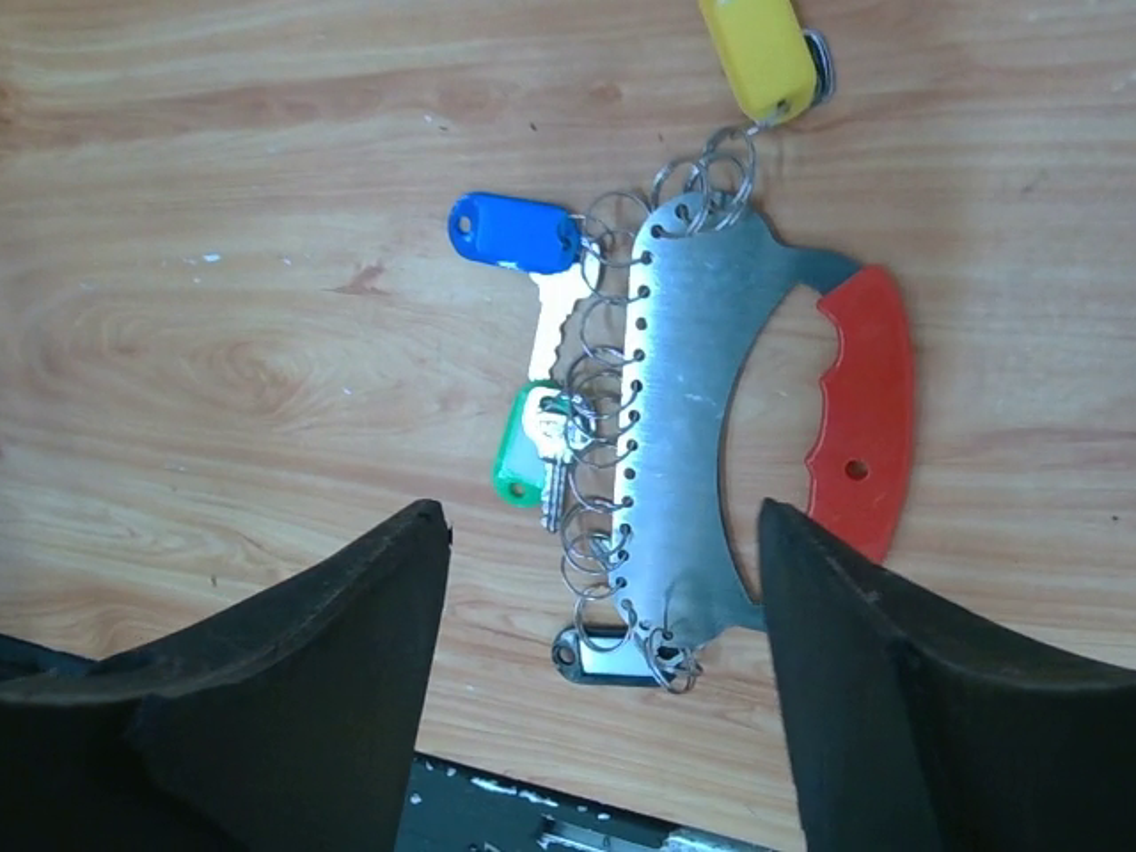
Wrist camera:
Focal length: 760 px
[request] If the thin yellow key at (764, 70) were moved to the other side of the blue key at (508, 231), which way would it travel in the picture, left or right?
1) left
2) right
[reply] 1
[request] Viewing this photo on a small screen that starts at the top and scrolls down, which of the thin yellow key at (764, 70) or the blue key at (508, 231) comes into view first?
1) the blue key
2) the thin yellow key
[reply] 2
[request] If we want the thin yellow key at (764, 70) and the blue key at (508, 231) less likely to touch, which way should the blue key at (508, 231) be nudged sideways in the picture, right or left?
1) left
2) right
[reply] 1
